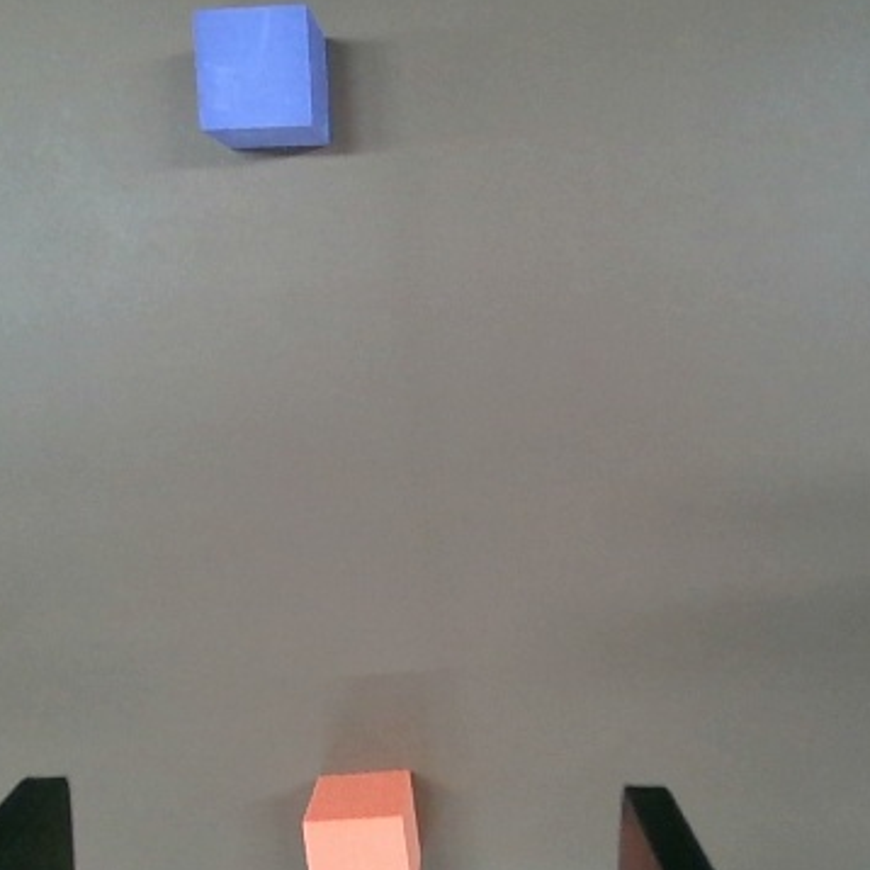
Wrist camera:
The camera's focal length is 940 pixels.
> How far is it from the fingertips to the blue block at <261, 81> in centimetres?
41.4
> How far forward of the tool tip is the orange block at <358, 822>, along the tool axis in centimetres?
37.0
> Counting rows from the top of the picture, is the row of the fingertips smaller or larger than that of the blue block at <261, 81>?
larger
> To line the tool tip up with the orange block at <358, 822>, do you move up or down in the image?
down
